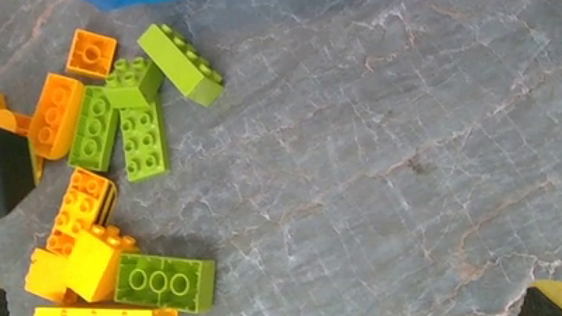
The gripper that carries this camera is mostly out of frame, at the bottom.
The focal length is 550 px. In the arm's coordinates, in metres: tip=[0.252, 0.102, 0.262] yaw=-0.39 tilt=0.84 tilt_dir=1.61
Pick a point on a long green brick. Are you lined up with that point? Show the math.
Long green brick: at (96, 127)
Going straight down, the gripper lands at: (446, 272)
Error right in the image ≈ -0.247 m
Error up in the image ≈ 0.106 m
Image right, in the arm's axes = (cos(yaw), sin(yaw)) = (cos(-0.39), sin(-0.39)) = (0.925, -0.380)
Image up, in the arm's axes = (-sin(yaw), cos(yaw)) = (0.380, 0.925)
Move = error right × image right + error up × image up = -0.247 × (0.925, -0.380) + 0.106 × (0.380, 0.925) = (-0.188, 0.192) m
New position = tip + move = (0.252, 0.102) + (-0.188, 0.192) = (0.064, 0.294) m
Distance to move = √((-0.188)² + 0.192²) = 0.269 m
Lined up (within 0.02 m)? 0.269 ≥ 0.02, so no
